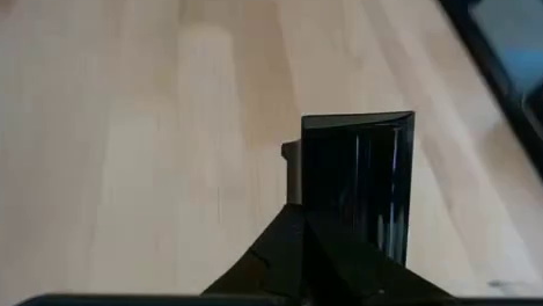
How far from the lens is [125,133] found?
0.263m

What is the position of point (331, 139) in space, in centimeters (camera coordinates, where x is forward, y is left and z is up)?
(11.1, -1.8, 0.4)

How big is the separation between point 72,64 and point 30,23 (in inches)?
2.44

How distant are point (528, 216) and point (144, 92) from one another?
0.995 ft

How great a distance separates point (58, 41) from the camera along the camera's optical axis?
30.3 cm

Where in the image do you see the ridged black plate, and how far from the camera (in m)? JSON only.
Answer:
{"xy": [358, 177], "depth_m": 0.114}

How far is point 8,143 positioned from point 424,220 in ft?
0.940

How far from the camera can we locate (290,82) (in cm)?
31.4

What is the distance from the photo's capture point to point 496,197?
28.2 cm

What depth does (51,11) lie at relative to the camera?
322mm

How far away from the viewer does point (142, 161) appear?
253 millimetres

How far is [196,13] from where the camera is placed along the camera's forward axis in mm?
347

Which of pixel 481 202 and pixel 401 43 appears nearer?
pixel 481 202

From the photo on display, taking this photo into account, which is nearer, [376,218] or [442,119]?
[376,218]

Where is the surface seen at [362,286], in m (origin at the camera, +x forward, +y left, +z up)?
(0.062, -0.015, -0.022)

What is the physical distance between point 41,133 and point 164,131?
0.270 feet

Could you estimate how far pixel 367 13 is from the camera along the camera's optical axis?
1.272 ft

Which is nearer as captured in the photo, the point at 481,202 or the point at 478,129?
the point at 481,202
